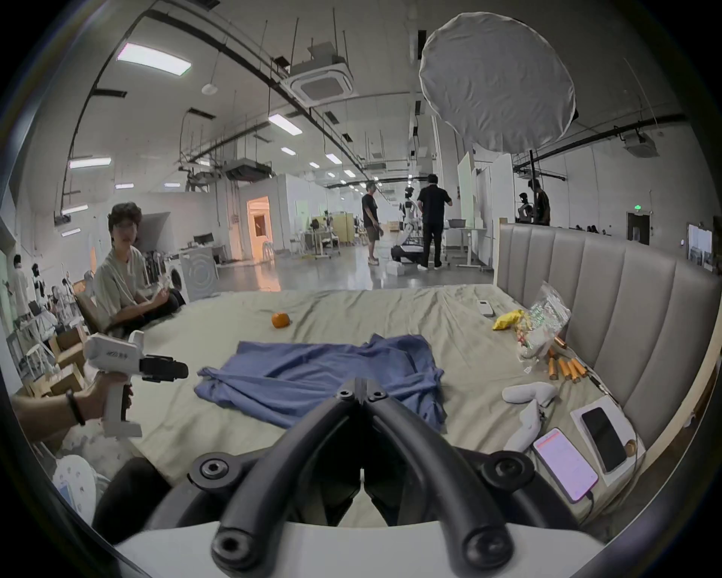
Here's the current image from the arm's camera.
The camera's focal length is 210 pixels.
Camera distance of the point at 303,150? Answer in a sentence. Seen from the camera, the point at 303,150 lies at a depth of 692 centimetres.
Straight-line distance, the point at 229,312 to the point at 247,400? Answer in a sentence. A string stretched from the point at 229,312 to the point at 247,400 would measure 73 centimetres.
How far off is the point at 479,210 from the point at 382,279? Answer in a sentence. A straight line from the point at 382,279 to the point at 479,210 would be 229 centimetres long.
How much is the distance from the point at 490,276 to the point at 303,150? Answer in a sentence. The point at 490,276 and the point at 303,150 are 774 centimetres apart.
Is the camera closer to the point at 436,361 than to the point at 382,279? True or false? True.
